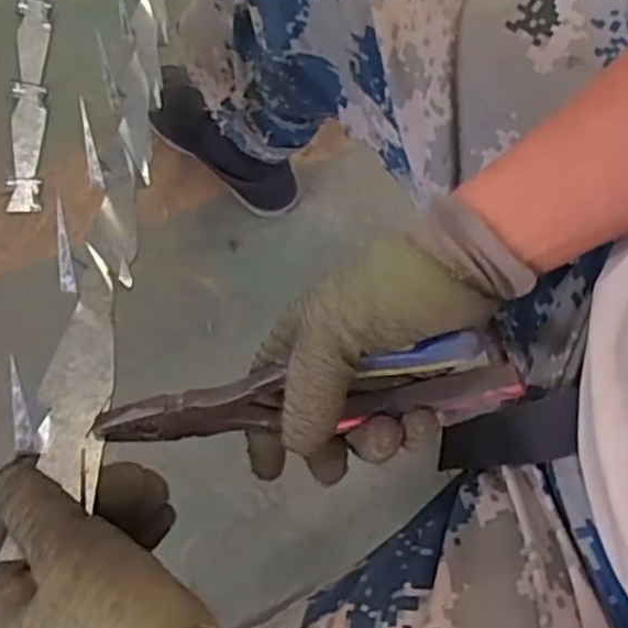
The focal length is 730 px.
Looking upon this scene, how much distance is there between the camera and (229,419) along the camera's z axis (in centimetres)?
39.6

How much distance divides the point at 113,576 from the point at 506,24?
0.376 m

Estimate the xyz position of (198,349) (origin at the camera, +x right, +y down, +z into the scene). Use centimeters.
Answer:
(-14.4, 4.3, 91.5)

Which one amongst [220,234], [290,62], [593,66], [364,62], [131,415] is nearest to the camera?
[131,415]

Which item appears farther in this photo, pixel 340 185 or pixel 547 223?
pixel 340 185

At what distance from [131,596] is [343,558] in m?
0.565

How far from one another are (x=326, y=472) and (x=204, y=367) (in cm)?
54.4

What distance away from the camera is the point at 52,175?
95.0 cm

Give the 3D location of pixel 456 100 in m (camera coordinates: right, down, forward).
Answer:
(0.091, -0.136, 0.460)

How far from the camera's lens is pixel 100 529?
0.342 metres

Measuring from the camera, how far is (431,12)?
17.70 inches

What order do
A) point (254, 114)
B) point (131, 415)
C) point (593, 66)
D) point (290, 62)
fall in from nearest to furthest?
point (131, 415)
point (593, 66)
point (290, 62)
point (254, 114)

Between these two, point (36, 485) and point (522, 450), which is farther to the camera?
point (522, 450)

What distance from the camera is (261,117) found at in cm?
74.6

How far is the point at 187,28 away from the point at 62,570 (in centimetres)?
59.0

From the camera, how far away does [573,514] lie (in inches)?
15.21

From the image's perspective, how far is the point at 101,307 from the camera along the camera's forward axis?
0.494 meters

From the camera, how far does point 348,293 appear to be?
342 millimetres

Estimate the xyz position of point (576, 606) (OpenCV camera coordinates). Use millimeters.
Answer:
(135, 150, 382)

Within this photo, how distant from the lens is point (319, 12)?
0.500 meters

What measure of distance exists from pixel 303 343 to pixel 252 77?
0.412 m

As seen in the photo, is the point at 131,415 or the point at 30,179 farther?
the point at 30,179

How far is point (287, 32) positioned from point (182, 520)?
0.551 m
